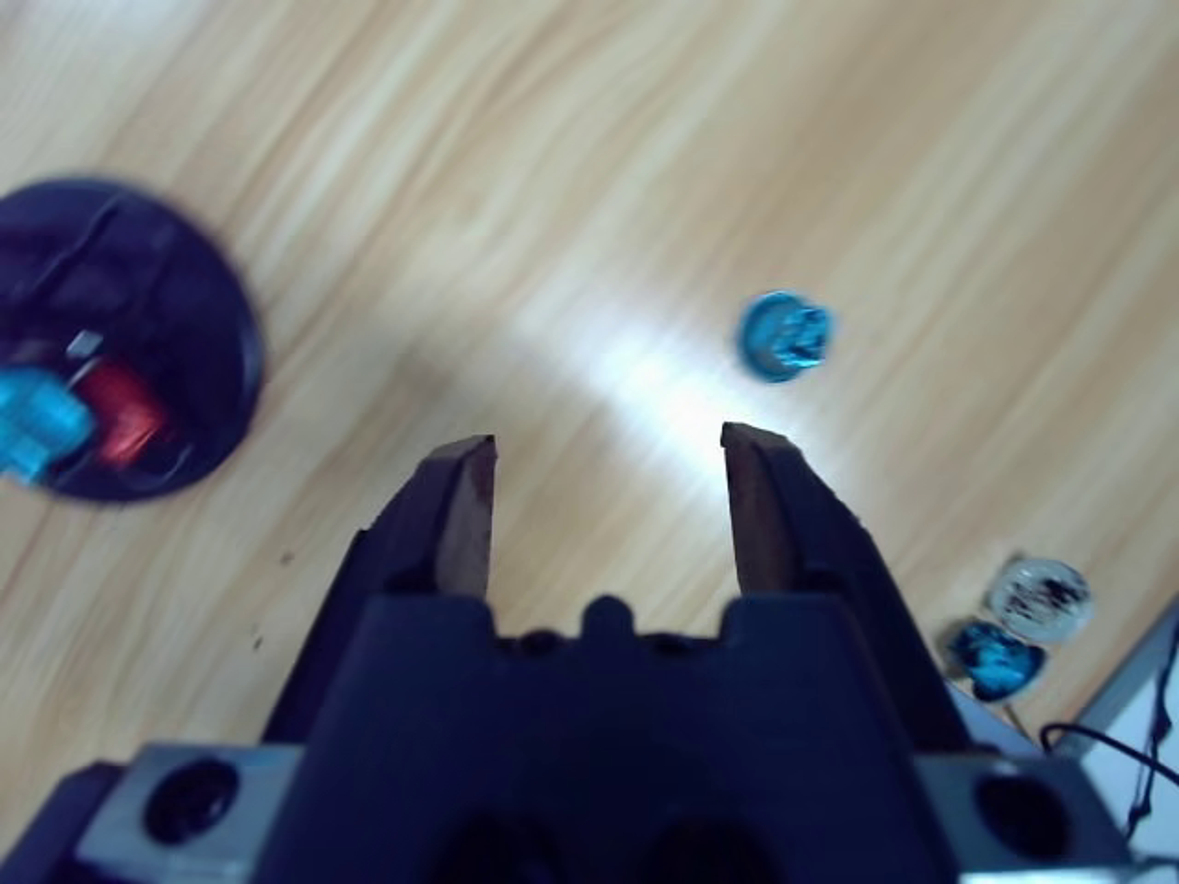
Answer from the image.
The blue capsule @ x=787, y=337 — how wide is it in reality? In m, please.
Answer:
0.035 meters.
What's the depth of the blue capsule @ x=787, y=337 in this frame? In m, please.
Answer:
0.198 meters.
